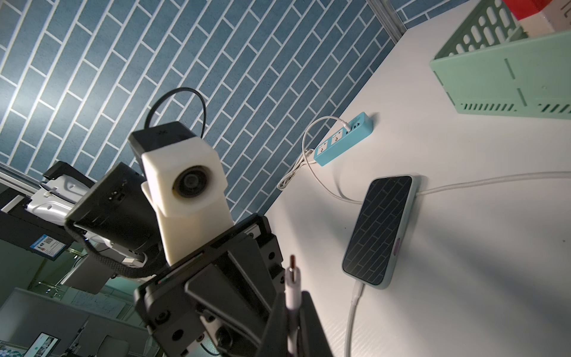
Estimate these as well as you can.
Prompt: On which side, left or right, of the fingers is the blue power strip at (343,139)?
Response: Right.

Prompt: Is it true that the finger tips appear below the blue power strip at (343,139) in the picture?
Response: Yes.

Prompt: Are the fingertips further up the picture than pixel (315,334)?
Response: Yes.

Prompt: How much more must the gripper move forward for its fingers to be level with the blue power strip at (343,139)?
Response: Approx. 398 mm.

